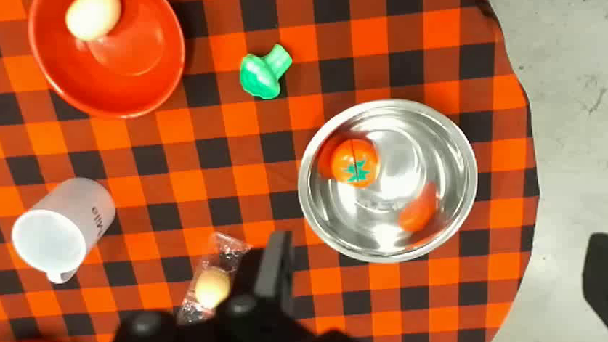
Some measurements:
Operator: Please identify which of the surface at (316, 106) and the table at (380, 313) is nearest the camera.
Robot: surface at (316, 106)
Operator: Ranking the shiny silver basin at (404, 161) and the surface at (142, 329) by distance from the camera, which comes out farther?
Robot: shiny silver basin at (404, 161)
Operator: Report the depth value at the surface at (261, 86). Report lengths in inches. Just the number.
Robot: 23.3
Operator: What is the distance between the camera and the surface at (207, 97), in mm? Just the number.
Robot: 646
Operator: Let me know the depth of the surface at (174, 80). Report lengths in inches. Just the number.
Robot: 23.1
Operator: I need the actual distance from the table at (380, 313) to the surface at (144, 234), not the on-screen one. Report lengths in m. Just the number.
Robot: 0.343
